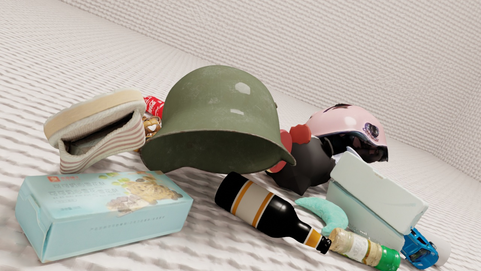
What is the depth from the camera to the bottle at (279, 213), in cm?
52.4
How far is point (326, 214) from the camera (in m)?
0.639
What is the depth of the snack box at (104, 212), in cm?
38.7
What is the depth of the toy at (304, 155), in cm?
77.3
